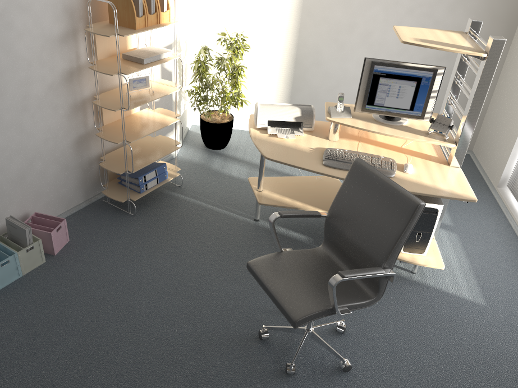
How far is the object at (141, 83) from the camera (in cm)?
364.7
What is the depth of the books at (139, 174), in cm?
406.4
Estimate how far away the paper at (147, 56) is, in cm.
361.9
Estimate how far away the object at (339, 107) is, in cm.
350.7
